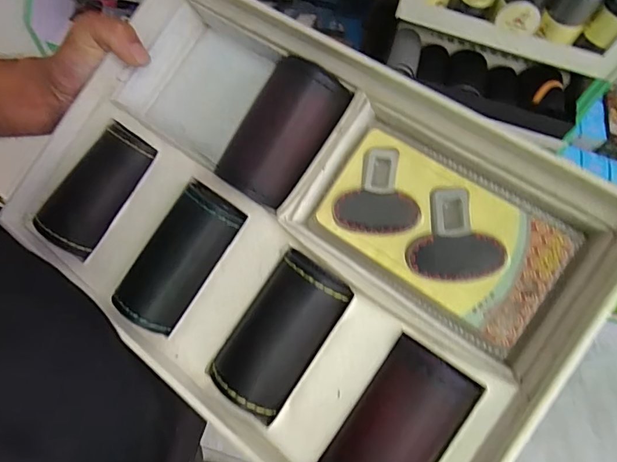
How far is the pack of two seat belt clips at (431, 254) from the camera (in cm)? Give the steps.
Edges: (342, 166), (546, 299)
True size: about 17.2 cm
Apparent size = sqrt((546 - 342)^2 + (299 - 166)^2) = 244 px
Focal length: about 420 px
Distance from the camera = focal length * true size / apparent size = 420 * 17.2 / 244 = 29.6 cm
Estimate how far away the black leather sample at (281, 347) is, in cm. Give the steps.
Edges: (324, 269), (235, 404)
True size: about 11.2 cm
Apparent size = sqrt((324 - 235)^2 + (404 - 269)^2) = 162 px
Distance from the camera = focal length * true size / apparent size = 420 * 11.2 / 162 = 29.0 cm
